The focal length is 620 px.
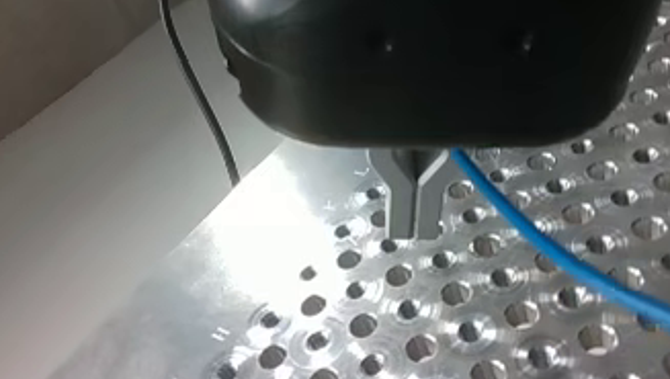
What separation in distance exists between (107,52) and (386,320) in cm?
258.8

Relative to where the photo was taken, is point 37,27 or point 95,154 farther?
point 37,27

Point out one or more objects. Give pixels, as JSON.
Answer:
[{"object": "cable", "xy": [580, 269]}]

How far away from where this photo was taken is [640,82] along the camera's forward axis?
0.218m

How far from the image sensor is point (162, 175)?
5.609 ft

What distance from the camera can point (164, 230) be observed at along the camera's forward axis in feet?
4.961

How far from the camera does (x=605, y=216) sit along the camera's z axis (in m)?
0.179

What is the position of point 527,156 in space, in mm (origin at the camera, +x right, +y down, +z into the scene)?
(66, -11, 209)

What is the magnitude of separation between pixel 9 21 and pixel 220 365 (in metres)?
2.396

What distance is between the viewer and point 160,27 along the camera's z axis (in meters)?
2.610

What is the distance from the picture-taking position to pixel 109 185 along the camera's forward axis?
5.804 ft

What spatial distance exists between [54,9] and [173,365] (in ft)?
8.072

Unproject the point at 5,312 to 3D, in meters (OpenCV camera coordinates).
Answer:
(-0.762, 0.285, 1.487)

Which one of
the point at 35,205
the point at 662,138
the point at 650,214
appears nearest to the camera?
the point at 650,214

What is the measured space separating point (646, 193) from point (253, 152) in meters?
1.490

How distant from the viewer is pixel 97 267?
58.97 inches

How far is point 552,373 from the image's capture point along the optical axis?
0.486 ft

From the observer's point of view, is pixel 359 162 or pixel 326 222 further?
pixel 359 162
